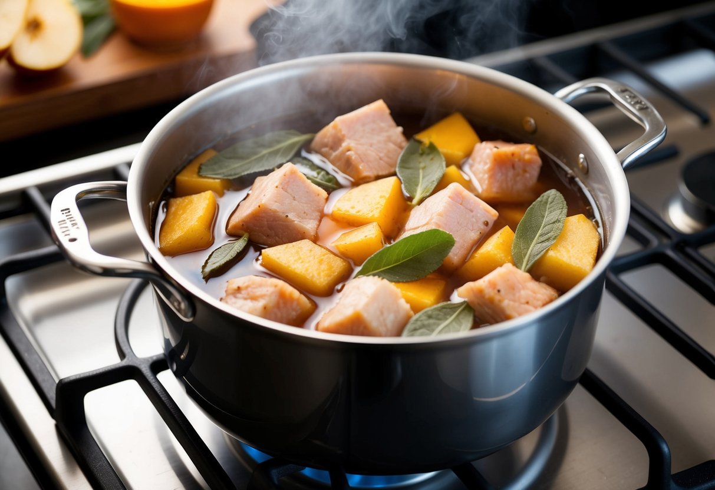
Query: Would you say the green leaf garnish seen at (254, 155) or the stainless steel pot seen at (356, 371) is farther from the camera?
Result: The green leaf garnish.
Query: Please report the distance between the lens and the pork chunk seen at (279, 208).
Result: 591 millimeters.
Query: Which is further into the scene, the diced squash cube seen at (306, 266) or the spot at pixel (139, 60)?
Result: The spot at pixel (139, 60).
Query: Of the spot at pixel (507, 98) and the spot at pixel (552, 329), which has the smaller depth?
Result: The spot at pixel (552, 329).
Query: What's the 3D distance the diced squash cube seen at (306, 266) to the stainless steel pot seen at (356, 371)?
Result: 103 millimeters.
